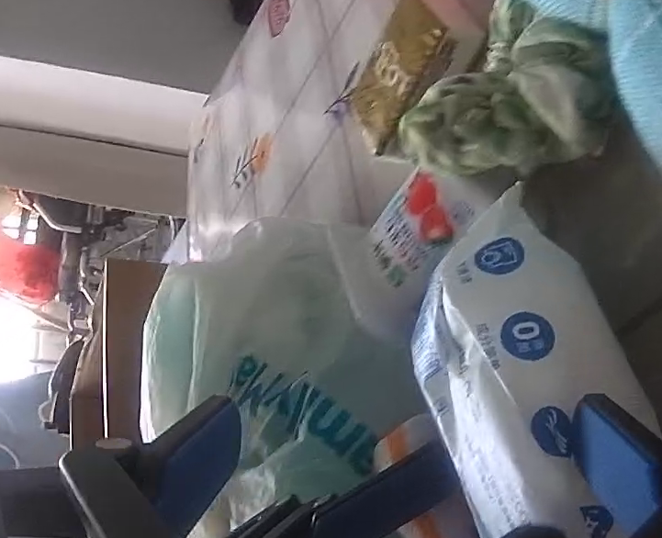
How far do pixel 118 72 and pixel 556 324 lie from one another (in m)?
1.971

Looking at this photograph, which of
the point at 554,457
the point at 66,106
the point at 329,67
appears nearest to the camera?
the point at 554,457

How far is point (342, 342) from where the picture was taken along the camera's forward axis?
292 millimetres

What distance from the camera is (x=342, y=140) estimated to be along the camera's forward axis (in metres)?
0.438

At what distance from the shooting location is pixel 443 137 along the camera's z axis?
0.740 ft

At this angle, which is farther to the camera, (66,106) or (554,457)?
(66,106)

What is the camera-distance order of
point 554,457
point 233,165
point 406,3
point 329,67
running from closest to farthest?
1. point 554,457
2. point 406,3
3. point 329,67
4. point 233,165

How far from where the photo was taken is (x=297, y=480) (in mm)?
265

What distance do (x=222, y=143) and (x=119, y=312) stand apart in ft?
0.886

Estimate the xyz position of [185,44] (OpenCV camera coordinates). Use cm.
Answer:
(-47.0, -70.1, 205.5)

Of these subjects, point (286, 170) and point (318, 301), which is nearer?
point (318, 301)

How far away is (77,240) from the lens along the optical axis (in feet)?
8.949

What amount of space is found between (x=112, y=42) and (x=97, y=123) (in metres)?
0.273

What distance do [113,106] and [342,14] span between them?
68.14 inches

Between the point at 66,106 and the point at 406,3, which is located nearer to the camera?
the point at 406,3

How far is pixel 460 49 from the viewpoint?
11.08 inches

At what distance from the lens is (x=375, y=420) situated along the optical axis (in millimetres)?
262

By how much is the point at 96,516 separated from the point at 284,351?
22.7 centimetres

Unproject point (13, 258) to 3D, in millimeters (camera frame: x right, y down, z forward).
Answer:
(-1406, -46, 2805)

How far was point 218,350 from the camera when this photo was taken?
322mm

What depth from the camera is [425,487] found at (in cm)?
18.7

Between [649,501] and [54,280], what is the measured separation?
9.921 feet

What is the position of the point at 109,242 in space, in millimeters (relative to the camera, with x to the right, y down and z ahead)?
(-913, -107, 2730)
